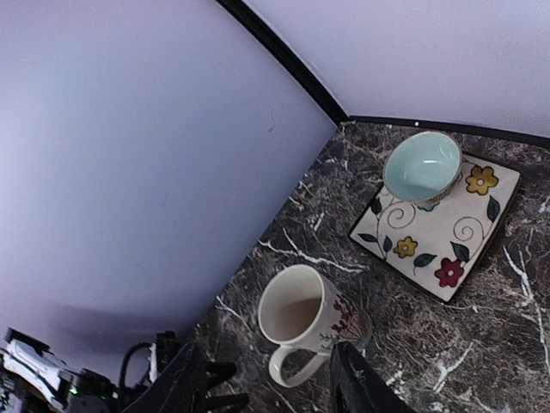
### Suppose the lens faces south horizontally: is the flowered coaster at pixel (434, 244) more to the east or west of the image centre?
west

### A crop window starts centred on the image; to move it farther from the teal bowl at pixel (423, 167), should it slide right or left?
left

